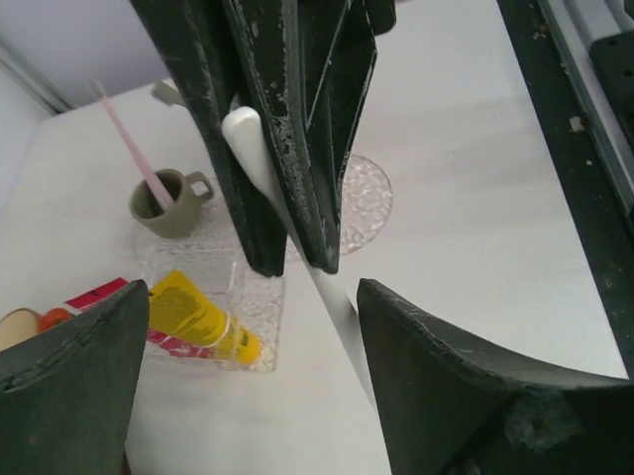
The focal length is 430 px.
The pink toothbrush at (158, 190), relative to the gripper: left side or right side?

left

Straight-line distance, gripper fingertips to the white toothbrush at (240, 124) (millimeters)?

68

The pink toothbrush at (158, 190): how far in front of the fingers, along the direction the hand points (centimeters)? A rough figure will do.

25

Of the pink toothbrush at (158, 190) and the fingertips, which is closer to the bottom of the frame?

the fingertips

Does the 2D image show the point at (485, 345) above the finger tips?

no

